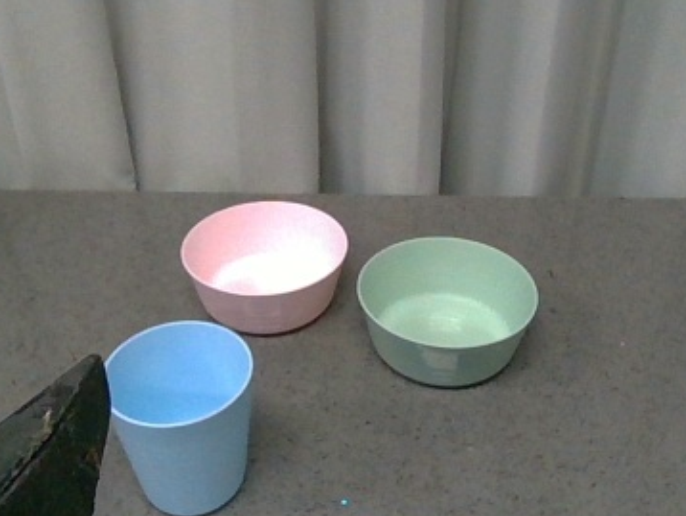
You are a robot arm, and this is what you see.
Depth-wise, pixel (386, 267) or pixel (202, 68): which comes first?
A. pixel (202, 68)
B. pixel (386, 267)
B
What's the difference between how far pixel (71, 167) is and how far pixel (642, 384) is from the camera?
A. 8.2 inches
B. 3.9 inches
A
Estimate the camera's range to pixel (673, 304).
A. 89.5 inches
B. 36.0 inches
C. 22.8 inches
D. 56.8 inches
C
Find which of pixel (357, 399) and pixel (573, 256) lies farther from the camera.
A. pixel (357, 399)
B. pixel (573, 256)
B
Estimate how far pixel (386, 267) lies from pixel (573, 256) in the physical scene.
A. 3.0 inches
B. 4.6 inches
C. 7.1 inches
D. 11.0 inches
C
